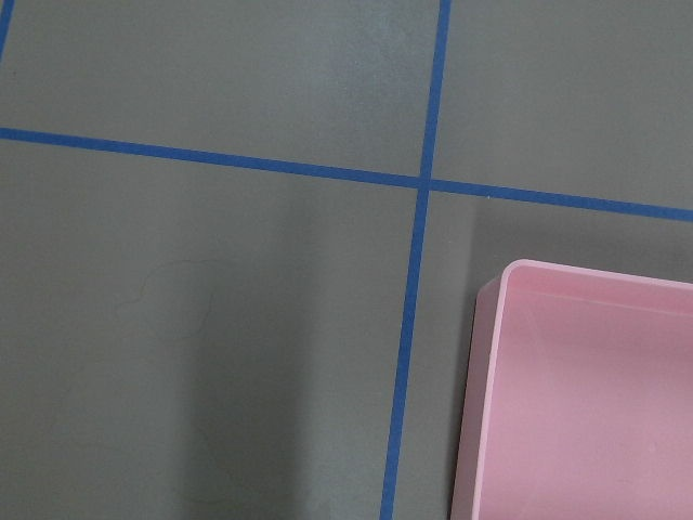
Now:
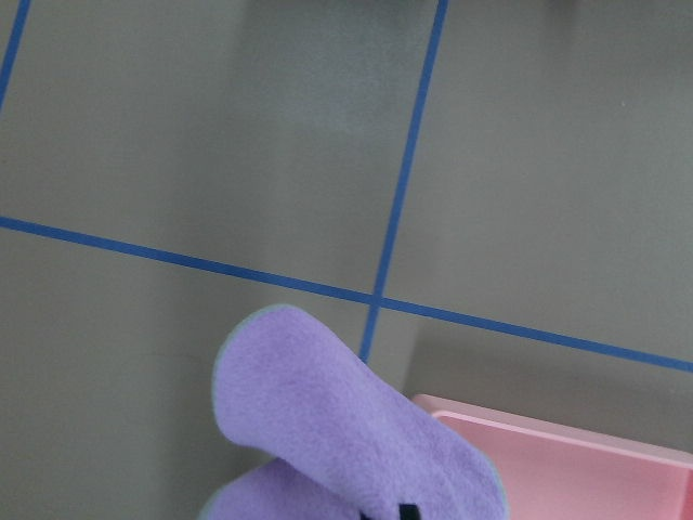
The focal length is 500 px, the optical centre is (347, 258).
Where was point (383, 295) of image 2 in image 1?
[431, 176]
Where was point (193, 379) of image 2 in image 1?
[228, 284]
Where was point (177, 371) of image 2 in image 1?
[210, 276]
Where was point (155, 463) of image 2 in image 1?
[192, 380]
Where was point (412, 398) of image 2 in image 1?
[477, 288]
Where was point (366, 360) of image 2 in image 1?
[420, 249]
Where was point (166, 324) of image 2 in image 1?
[195, 226]
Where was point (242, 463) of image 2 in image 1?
[288, 374]
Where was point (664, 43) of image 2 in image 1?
out of view
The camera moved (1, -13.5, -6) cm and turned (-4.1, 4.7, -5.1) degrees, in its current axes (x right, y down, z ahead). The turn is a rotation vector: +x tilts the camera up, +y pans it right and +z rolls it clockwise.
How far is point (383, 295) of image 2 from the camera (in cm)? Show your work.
Match in image 1: (431, 176)
Lens distortion: small
Without the rotation = (431, 176) rotated by (4.1, -4.7, 5.1) degrees = (399, 146)
Parallax in y = 146 − 295 = -149 px
Pixels from centre = 146 − 258 = -112 px
Depth = (focal length × move down − pixels from centre × move ahead) / parallax = (500 × (-13.5) − (-112) × (-6)) / (-149) = (-6750 − 672) / (-149) = -7422 / (-149) = 49.8 cm
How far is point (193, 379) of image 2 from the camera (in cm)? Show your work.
Match in image 1: (228, 284)
Lens distortion: small
Without the rotation = (228, 284) rotated by (4.1, -4.7, 5.1) degrees = (184, 236)
Parallax in y = 236 − 379 = -143 px
Pixels from centre = 236 − 258 = -22 px
Depth = (focal length × move down − pixels from centre × move ahead) / parallax = (500 × (-13.5) − (-22) × (-6)) / (-143) = (-6750 − 132) / (-143) = -6882 / (-143) = 48.1 cm
